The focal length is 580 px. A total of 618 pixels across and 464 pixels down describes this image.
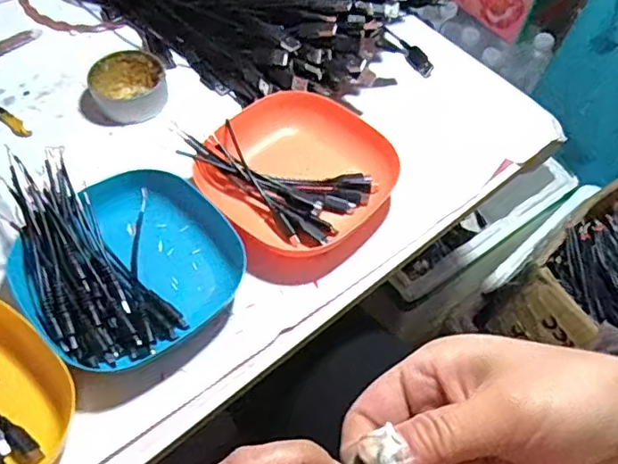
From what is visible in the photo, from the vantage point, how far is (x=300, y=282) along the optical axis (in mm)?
414

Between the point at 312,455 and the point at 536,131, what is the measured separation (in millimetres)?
388

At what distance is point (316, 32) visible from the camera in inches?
19.14

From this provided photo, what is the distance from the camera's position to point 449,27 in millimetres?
1032

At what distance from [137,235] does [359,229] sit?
0.165 metres

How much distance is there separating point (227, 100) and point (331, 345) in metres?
0.232

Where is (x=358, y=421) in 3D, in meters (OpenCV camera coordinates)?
(0.021, 0.080, 0.247)

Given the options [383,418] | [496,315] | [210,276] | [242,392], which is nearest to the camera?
[383,418]

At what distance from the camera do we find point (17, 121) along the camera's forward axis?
1.618 ft

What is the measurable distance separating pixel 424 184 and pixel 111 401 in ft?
0.938

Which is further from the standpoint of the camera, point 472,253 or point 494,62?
point 494,62

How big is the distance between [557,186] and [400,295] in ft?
0.999

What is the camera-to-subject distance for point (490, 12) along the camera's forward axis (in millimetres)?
997

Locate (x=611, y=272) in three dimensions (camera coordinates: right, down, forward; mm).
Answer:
(331, 44, 640)

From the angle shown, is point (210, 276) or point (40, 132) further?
point (40, 132)

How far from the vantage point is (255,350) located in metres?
0.391

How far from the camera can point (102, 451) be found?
347 mm

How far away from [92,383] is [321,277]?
16.6 centimetres

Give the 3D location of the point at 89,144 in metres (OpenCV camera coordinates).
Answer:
(-0.181, -0.072, 0.482)

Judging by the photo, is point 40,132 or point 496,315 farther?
point 496,315

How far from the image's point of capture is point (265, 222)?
1.443 ft

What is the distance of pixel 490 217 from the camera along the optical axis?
3.336 feet

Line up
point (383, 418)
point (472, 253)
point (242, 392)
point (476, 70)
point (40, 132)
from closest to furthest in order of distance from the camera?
point (383, 418), point (242, 392), point (40, 132), point (476, 70), point (472, 253)
